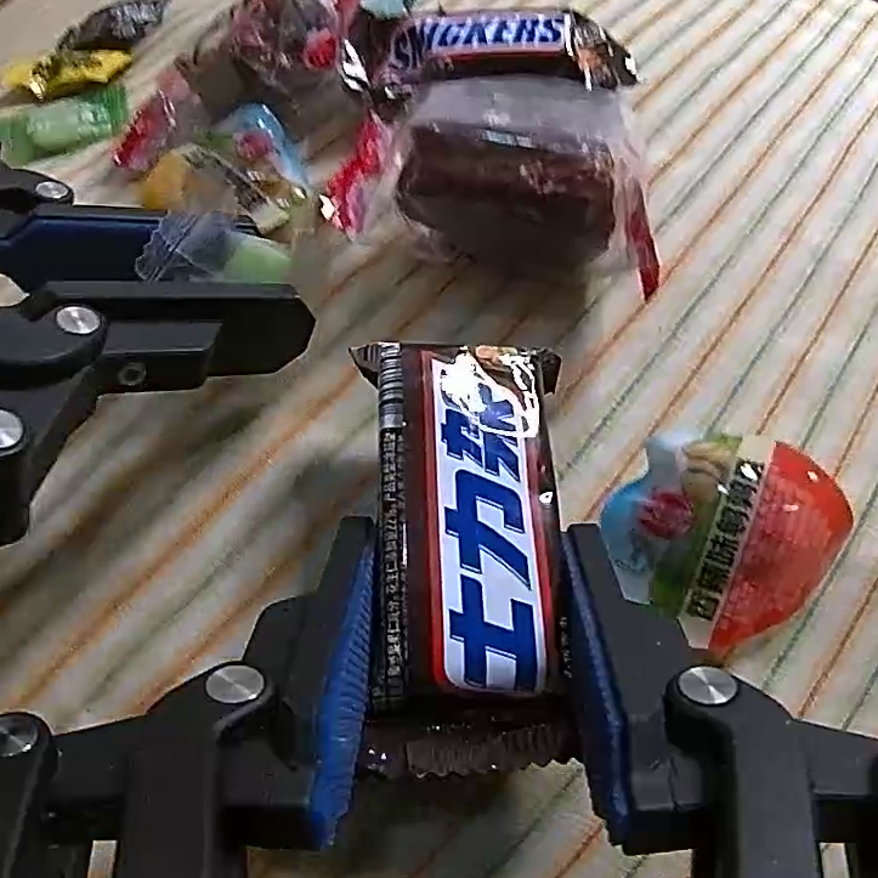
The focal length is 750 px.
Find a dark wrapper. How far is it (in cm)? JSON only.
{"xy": [465, 680], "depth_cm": 9.7}
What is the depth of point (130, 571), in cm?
13.5
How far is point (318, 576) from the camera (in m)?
0.135
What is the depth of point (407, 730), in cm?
9.9
